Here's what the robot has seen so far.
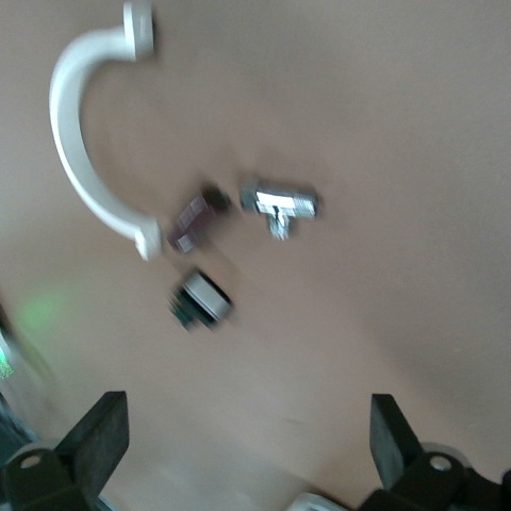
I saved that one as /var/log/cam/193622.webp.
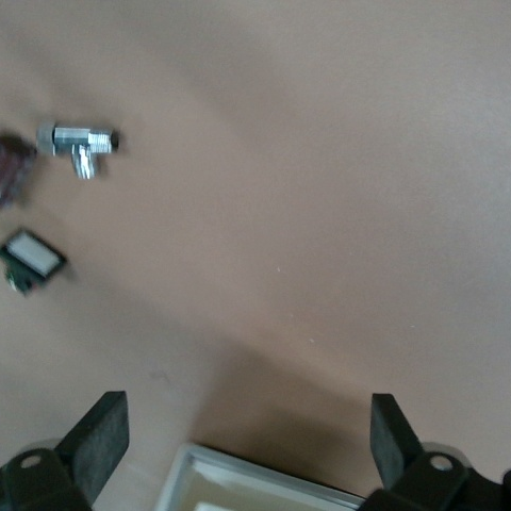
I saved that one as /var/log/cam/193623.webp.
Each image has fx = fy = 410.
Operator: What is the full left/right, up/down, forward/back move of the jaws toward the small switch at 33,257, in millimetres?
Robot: It needs 209 millimetres left, 45 millimetres up and 213 millimetres forward.
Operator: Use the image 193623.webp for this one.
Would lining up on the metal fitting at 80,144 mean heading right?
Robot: No.
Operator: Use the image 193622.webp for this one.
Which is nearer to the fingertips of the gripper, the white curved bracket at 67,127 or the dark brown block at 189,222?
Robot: The dark brown block is closer.
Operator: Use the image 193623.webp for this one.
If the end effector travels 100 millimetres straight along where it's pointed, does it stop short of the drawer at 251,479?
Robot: Yes.
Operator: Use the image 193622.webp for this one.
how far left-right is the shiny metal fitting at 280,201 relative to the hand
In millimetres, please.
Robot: Looks like 14 millimetres right.
